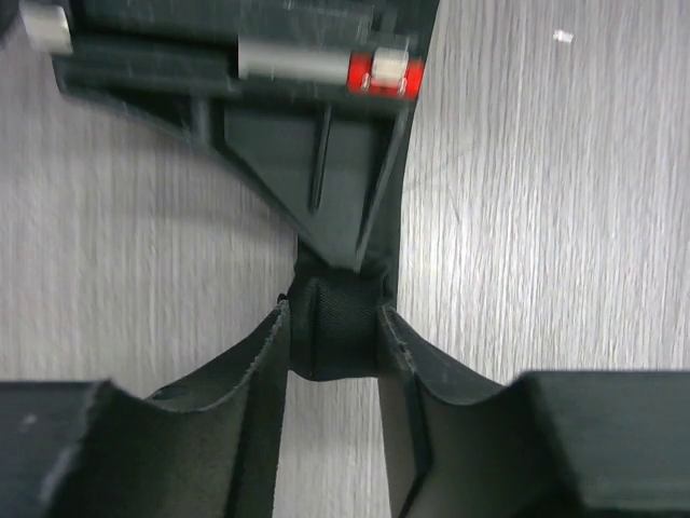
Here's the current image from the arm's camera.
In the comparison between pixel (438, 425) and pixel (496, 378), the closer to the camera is pixel (438, 425).
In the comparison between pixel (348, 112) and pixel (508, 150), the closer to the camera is pixel (348, 112).
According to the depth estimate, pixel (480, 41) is twenty centimetres from the camera.
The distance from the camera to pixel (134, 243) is twenty centimetres.
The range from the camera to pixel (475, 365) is twenty centimetres.
